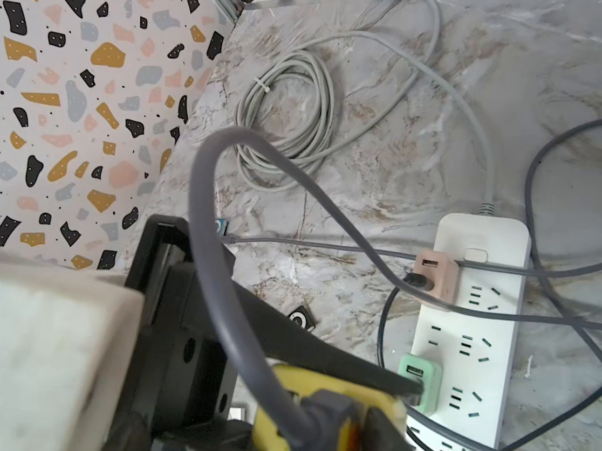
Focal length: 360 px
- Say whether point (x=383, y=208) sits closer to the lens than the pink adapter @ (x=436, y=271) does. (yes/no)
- no
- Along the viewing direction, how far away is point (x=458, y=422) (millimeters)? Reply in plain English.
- Relative to the camera, point (x=458, y=422) sits at a depth of 319 millimeters.
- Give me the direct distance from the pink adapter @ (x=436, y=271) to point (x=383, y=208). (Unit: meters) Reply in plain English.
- Point (x=383, y=208) lies at a distance from the pink adapter @ (x=436, y=271) of about 0.137 meters.
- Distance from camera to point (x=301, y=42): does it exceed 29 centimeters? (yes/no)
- yes
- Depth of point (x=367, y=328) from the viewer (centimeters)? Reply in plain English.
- Seen from the camera, point (x=367, y=328) lies at a depth of 40.6 centimeters.
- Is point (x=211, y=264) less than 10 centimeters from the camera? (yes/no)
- yes
